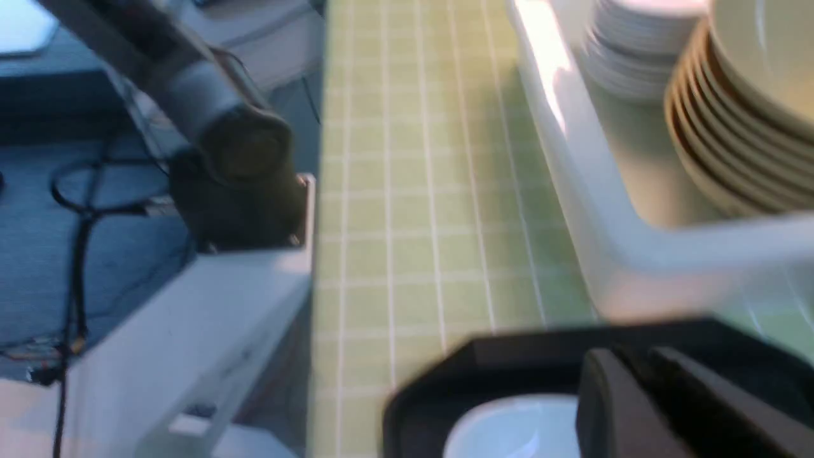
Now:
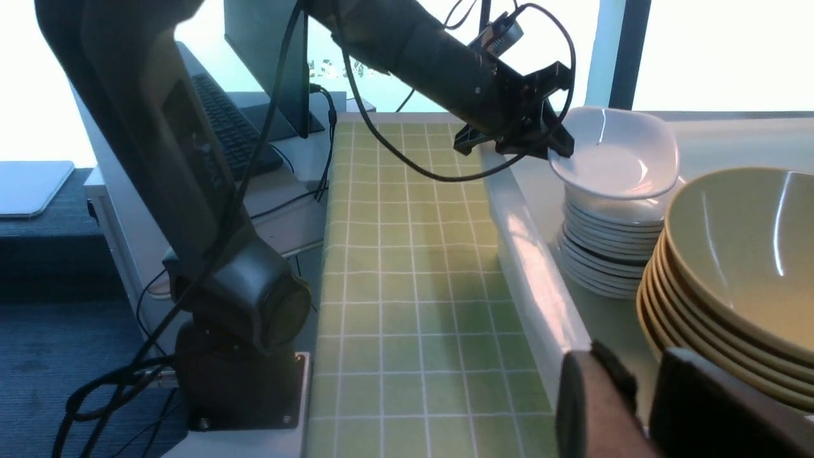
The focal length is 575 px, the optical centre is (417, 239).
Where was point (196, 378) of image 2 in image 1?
[195, 202]
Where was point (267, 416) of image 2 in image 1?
[273, 238]
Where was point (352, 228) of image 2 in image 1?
[353, 40]
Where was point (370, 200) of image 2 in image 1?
[372, 7]
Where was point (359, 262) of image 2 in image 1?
[362, 78]
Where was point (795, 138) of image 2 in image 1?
out of view
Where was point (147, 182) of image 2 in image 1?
moved
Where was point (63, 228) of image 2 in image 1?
[67, 63]
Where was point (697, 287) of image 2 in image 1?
[736, 78]
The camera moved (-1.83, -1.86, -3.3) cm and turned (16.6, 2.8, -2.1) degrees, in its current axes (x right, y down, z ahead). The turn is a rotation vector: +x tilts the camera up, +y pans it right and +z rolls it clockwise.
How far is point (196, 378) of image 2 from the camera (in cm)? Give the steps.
In image 1: (195, 202)
Lens distortion: small
Corrected for the turn = (195, 202) rotated by (-16.6, -2.8, 2.1) degrees = (155, 363)
Disparity in x = 155 - 196 = -41 px
Pixels from centre = 155 - 417 = -262 px
Depth = (focal length * move right - pixels from centre * move ahead) / disparity = (575 * (-1.83) - (-262) * (-3.3)) / (-41) = (-1052.25 - 864.6) / (-41) = -1916.85 / (-41) = 46.8 cm
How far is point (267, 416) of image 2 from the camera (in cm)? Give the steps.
In image 1: (273, 238)
Lens distortion: small
Corrected for the turn = (273, 238) rotated by (-16.6, -2.8, 2.1) degrees = (233, 404)
Disparity in x = 233 - 267 = -34 px
Pixels from centre = 233 - 417 = -184 px
Depth = (focal length * move right - pixels from centre * move ahead) / disparity = (575 * (-1.83) - (-184) * (-3.3)) / (-34) = (-1052.25 - 607.2) / (-34) = -1659.45 / (-34) = 48.8 cm
